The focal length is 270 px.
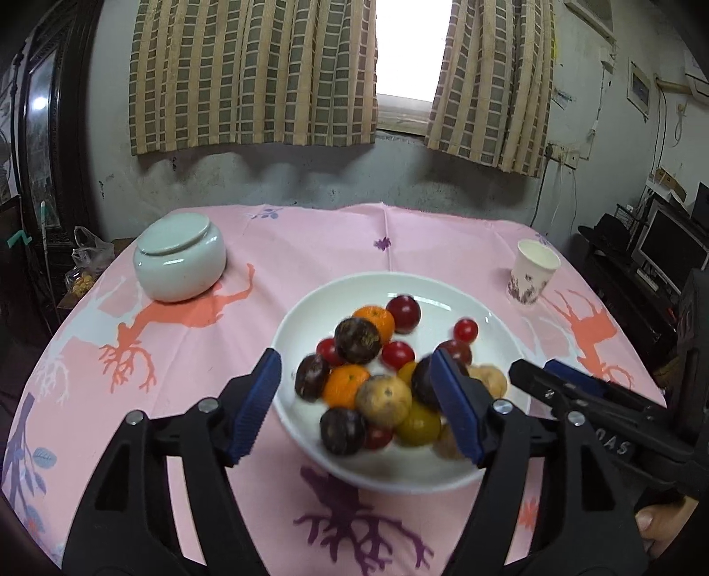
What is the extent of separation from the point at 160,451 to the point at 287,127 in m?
0.780

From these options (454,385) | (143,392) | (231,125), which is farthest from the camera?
(231,125)

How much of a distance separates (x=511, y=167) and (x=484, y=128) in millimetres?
150

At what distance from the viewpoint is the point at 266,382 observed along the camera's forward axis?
0.319 feet

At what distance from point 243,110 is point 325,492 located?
0.881 m

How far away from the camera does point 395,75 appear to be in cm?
73.7

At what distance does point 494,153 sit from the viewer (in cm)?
70.3

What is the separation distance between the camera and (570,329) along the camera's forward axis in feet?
1.003

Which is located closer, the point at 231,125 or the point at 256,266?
the point at 256,266

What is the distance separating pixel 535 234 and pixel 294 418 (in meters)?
0.623

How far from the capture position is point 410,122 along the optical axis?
0.802 meters

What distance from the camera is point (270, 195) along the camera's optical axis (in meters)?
0.931

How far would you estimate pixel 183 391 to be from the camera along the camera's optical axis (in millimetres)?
209

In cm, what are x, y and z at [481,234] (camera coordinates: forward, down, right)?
(49.6, -9.3, 25.4)

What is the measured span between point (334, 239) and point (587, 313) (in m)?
0.450

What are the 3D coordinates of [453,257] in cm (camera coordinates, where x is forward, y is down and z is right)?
(42.6, -3.9, 16.2)

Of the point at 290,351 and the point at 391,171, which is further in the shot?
the point at 391,171

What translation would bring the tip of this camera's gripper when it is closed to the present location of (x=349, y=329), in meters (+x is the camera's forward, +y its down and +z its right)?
(0.098, 0.006, -0.004)

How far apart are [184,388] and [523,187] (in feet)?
3.984

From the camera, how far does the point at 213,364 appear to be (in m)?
0.239

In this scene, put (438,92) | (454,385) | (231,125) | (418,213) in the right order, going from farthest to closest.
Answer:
1. (231,125)
2. (438,92)
3. (418,213)
4. (454,385)

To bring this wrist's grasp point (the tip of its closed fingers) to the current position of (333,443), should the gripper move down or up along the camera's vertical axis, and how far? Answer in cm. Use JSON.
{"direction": "down", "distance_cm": 7.8}

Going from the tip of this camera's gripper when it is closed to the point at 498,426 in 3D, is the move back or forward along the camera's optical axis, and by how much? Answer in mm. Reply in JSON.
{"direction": "back", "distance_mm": 63}

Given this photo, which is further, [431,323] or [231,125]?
[231,125]

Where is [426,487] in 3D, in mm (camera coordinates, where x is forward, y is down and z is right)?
(144, 143, 50)

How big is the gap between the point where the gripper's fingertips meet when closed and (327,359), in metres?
0.111

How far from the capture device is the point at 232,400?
0.080 m
